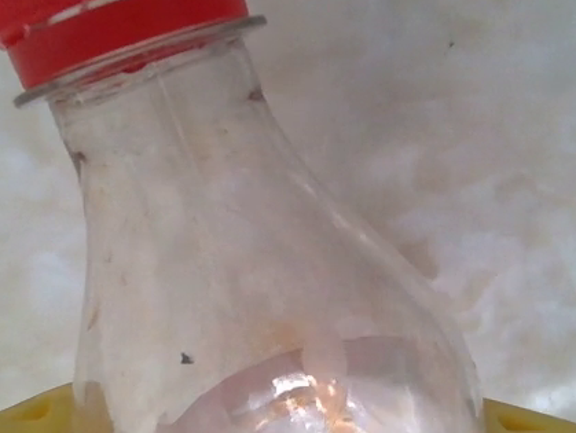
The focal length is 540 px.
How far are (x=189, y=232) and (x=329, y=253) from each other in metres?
0.02

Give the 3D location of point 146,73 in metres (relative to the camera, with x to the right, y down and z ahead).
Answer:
(-0.017, -0.017, 0.065)

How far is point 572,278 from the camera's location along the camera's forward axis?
16.2cm

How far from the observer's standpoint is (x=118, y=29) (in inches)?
2.42

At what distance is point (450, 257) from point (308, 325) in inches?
4.20

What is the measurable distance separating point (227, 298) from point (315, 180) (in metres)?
0.10

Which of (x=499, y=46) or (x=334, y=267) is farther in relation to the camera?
(x=499, y=46)

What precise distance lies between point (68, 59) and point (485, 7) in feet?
0.41

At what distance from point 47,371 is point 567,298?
0.16 metres

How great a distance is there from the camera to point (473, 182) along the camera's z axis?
0.16 metres

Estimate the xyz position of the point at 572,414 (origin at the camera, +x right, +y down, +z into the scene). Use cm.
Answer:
(8.9, 6.2, 16.9)

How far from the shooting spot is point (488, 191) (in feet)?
0.52

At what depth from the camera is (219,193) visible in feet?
0.23

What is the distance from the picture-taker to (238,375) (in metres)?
0.06

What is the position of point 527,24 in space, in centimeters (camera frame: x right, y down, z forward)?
(6.7, -5.4, 15.0)

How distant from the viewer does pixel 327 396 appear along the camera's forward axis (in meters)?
0.06

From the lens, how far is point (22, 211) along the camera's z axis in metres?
0.16

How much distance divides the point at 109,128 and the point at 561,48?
0.441 feet

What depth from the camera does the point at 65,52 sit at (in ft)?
0.21

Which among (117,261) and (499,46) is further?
(499,46)
